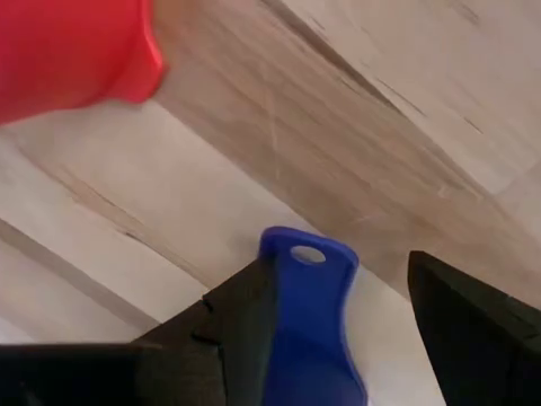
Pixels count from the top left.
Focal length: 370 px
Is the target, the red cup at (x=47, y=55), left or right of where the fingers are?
Should be left.
